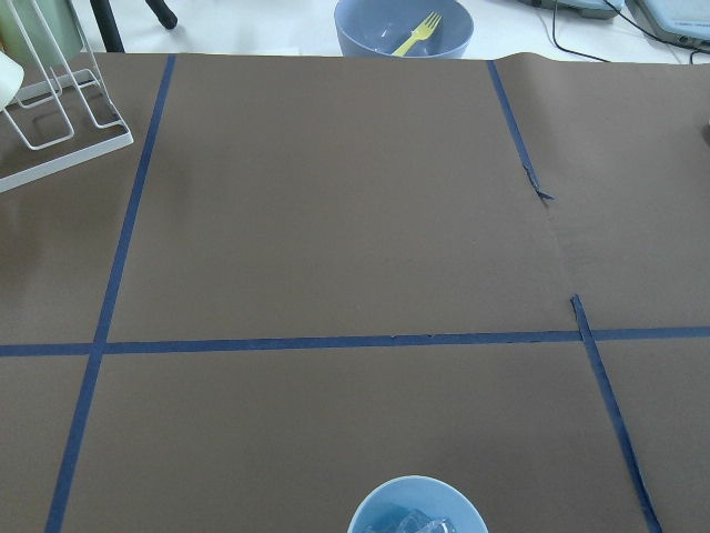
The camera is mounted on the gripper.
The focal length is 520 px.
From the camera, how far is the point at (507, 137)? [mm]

579 mm

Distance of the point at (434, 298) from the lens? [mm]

452 mm

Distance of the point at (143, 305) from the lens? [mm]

430 mm

